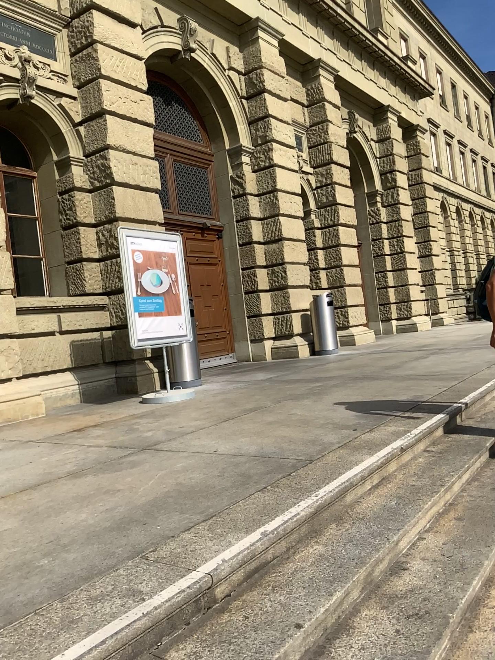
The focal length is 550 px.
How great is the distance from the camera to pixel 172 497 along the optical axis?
2.69 metres

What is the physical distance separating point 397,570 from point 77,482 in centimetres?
184

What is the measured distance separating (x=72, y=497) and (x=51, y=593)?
3.71 ft

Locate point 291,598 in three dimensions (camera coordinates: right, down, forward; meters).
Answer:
(0.16, 0.95, 1.90)

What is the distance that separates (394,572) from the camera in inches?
90.2

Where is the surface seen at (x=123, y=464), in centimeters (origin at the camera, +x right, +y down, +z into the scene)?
(-77, 88, 345)

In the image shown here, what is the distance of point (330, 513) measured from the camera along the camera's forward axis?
105 inches

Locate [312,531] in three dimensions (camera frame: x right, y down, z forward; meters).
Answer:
(0.29, 0.93, 2.47)

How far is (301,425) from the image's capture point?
13.1 ft

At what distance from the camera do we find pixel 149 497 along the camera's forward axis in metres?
2.73

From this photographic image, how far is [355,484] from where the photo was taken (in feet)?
9.69

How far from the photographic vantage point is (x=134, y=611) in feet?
5.34

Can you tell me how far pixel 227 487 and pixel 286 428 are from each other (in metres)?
1.23

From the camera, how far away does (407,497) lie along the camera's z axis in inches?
110

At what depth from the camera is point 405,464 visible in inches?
131
